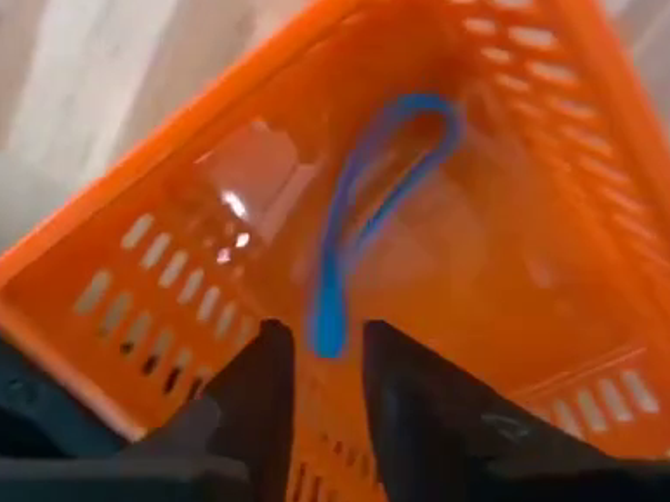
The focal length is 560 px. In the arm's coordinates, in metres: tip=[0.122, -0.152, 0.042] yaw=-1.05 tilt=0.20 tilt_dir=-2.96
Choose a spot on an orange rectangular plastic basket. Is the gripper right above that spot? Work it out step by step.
Orange rectangular plastic basket: at (544, 266)
Going straight down, the gripper lands at: (327, 216)
Offset right in the picture ~ 0.061 m
Offset up in the picture ~ -0.013 m
Picture right, in the arm's axes = (cos(yaw), sin(yaw)) = (cos(-1.05), sin(-1.05)) = (0.498, -0.867)
Picture up, in the arm's axes = (-sin(yaw), cos(yaw)) = (0.867, 0.498)
Move = offset right * picture right + offset up * picture up = 0.061 * (0.498, -0.867) + (-0.013) * (0.867, 0.498) = (0.019, -0.059) m
New position = tip + move = (0.122, -0.152) + (0.019, -0.059) = (0.141, -0.211) m
Distance to move = sqrt(0.019**2 + (-0.059)**2) = 0.062 m
Lined up (within 0.02 m)? 0.062 >= 0.02, so no
